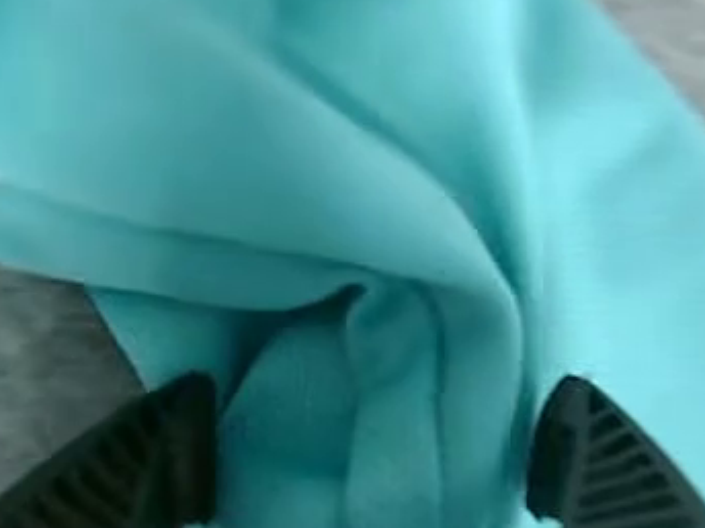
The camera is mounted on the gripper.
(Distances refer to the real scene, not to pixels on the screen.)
The spot at pixel (652, 187) and the spot at pixel (638, 432) are 5.3 centimeters apart.
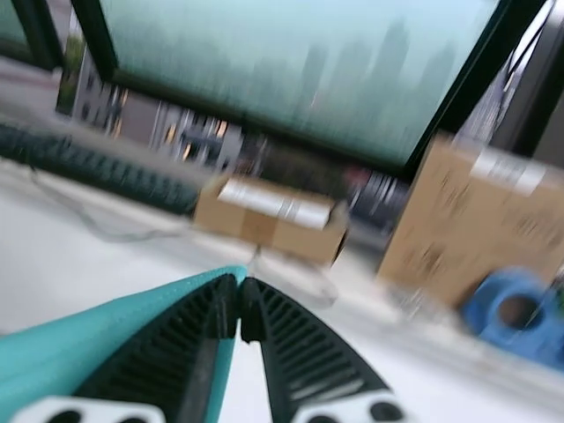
The spot at pixel (135, 265) and the spot at pixel (189, 243) are 9.7 centimeters apart.
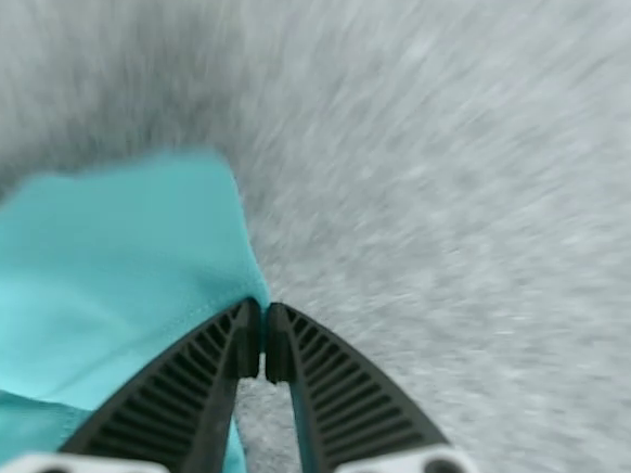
The spot at pixel (98, 148) and the spot at pixel (280, 335) are 14.6 centimeters apart.
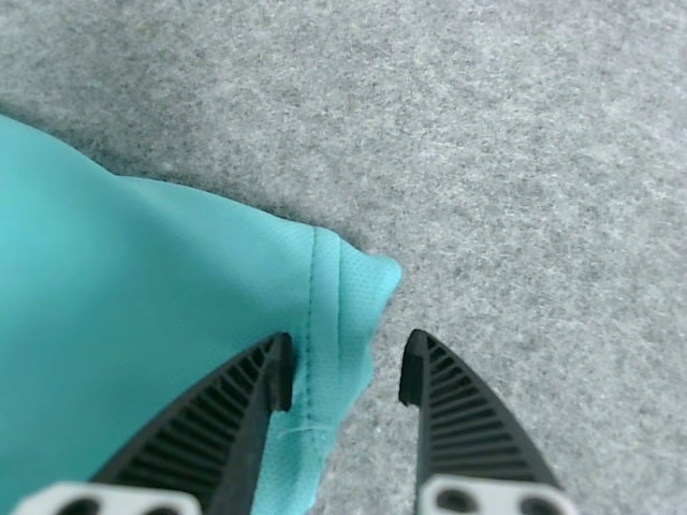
The spot at pixel (143, 470) and the spot at pixel (70, 131) are 12.0 centimeters apart.
